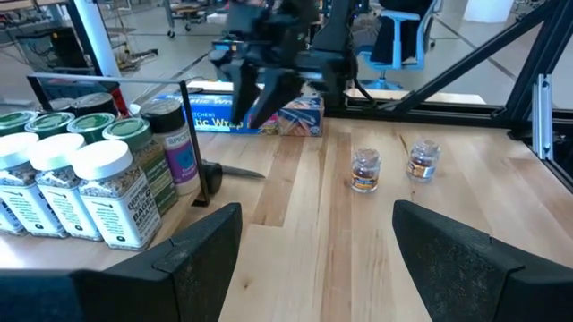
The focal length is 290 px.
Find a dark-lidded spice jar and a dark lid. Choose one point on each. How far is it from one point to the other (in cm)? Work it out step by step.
Dark-lidded spice jar: at (130, 130), depth ≈ 28.3 cm
Dark lid: at (162, 112), depth ≈ 30.3 cm
Gap across the image ≈ 3.1 cm
Depth gap = 30.3 - 28.3 = 2.0 cm
Total distance = √(gap across the image² + depth gap²) = √(3.1² + 2.0²) = 3.7 cm
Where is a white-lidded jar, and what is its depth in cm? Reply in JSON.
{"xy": [22, 197], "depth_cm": 28.2}
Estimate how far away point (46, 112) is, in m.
0.329
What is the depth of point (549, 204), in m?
0.401
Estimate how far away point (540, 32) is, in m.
0.479
